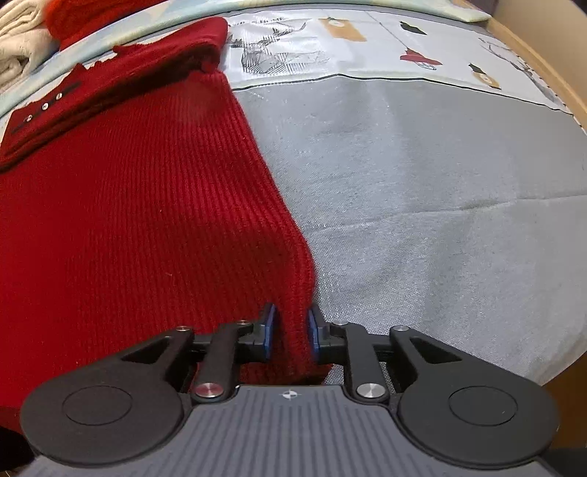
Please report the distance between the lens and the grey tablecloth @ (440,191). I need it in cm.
The grey tablecloth @ (440,191) sits about 20.9 cm away.
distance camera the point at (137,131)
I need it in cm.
It's 24.2 cm away.
